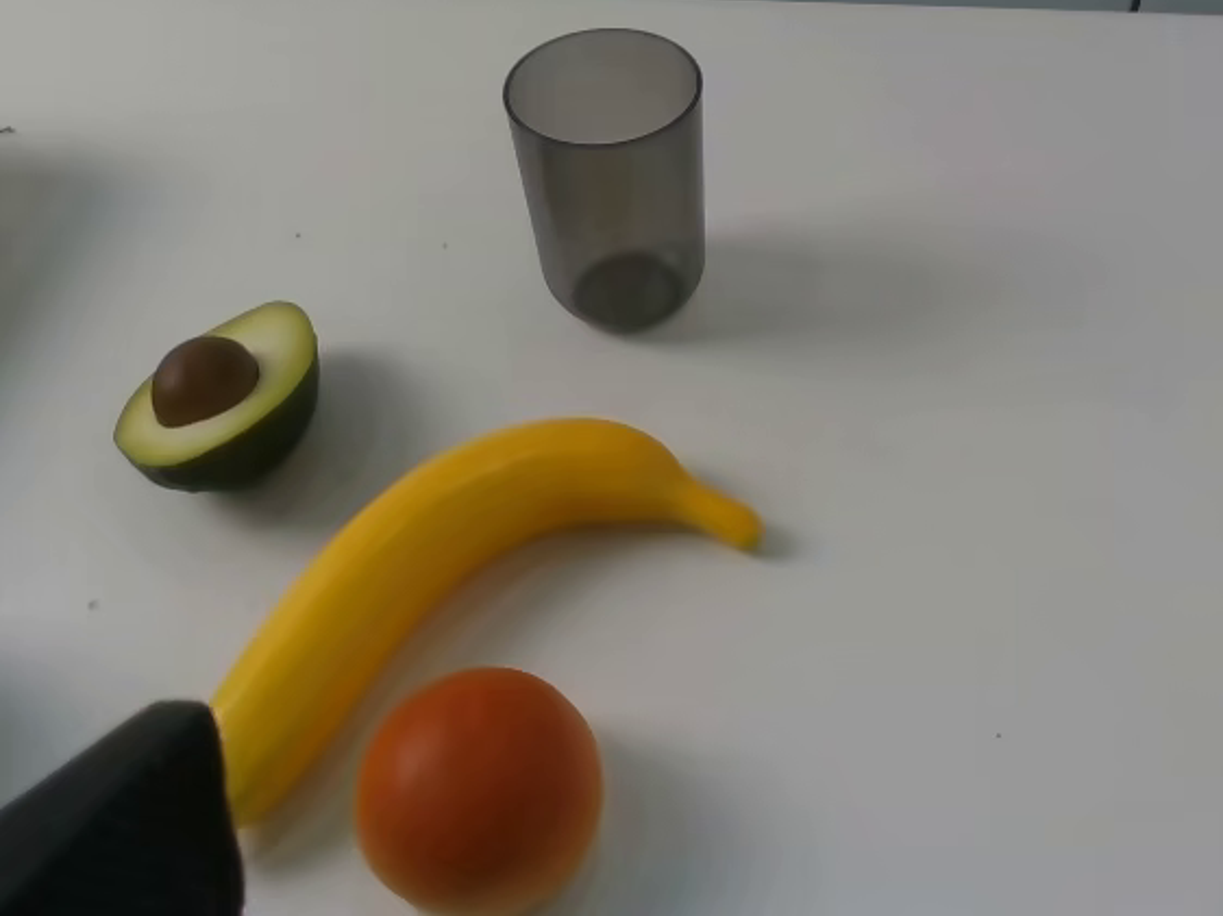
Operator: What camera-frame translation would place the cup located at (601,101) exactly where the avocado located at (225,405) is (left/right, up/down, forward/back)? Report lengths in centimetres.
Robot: 11.8 cm left; 10.9 cm down; 4.3 cm back
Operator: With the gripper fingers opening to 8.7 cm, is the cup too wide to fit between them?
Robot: no
